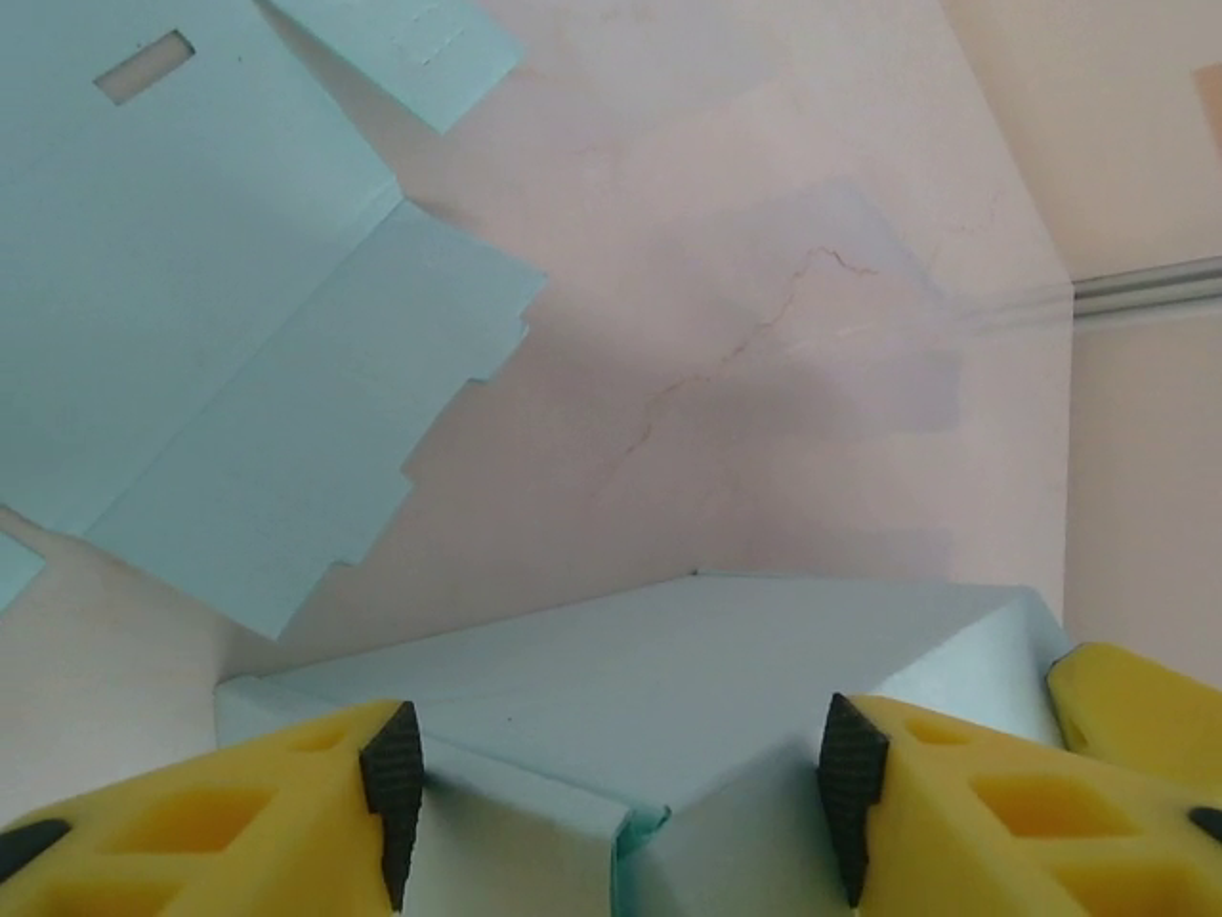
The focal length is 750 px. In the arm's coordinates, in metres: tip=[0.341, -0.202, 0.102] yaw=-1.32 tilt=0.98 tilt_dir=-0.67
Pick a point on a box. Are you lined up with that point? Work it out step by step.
Box: pixel (669, 669)
Where the gripper would land, going straight down: (624, 737)
Error right in the image ≈ 0.032 m
Error up in the image ≈ 0.001 m
Image right, in the arm's axes = (cos(yaw), sin(yaw)) = (cos(-1.32), sin(-1.32)) = (0.248, -0.969)
Image up, in the arm's axes = (-sin(yaw), cos(yaw)) = (0.969, 0.248)
Move = error right × image right + error up × image up = 0.032 × (0.248, -0.969) + 0.001 × (0.969, 0.248) = (0.009, -0.031) m
New position = tip + move = (0.341, -0.202) + (0.009, -0.031) = (0.350, -0.233) m
Length of the move = √(0.009² + (-0.031)²) = 0.032 m
Lined up (within 0.02 m)? 0.032 ≥ 0.02, so no
